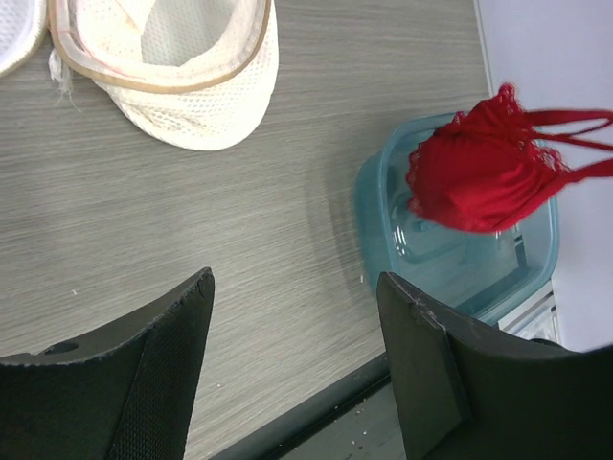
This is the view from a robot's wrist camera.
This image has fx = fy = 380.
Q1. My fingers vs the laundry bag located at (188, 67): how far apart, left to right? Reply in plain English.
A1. 0.086 m left, roughly.

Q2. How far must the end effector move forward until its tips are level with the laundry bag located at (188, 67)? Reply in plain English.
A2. Around 0.198 m to go.

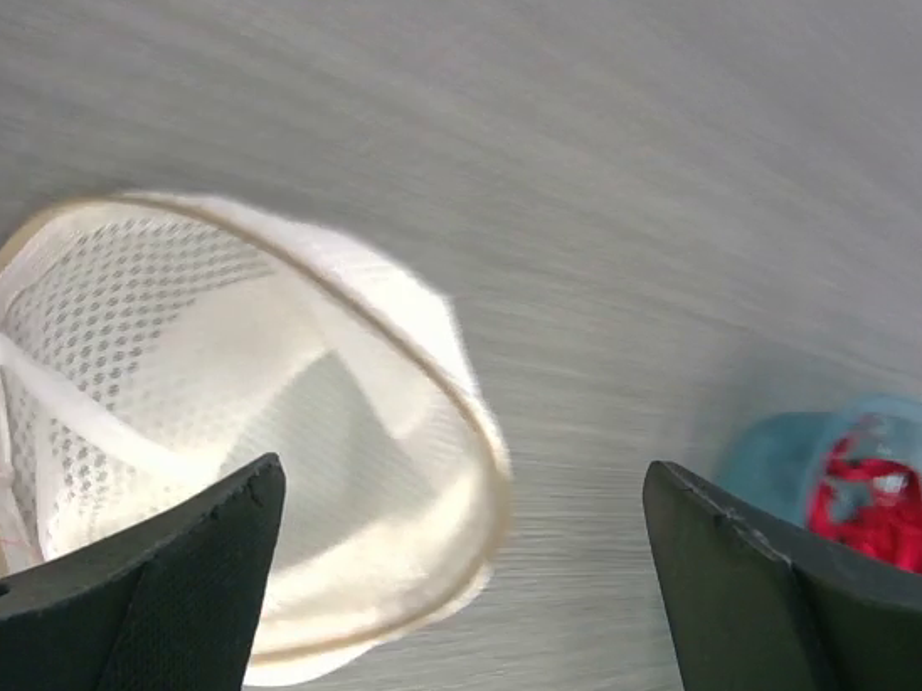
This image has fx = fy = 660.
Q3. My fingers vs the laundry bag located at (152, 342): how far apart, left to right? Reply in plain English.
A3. 0.111 m left, roughly.

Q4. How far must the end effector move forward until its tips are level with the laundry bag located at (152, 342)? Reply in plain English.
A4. Around 0.077 m to go.

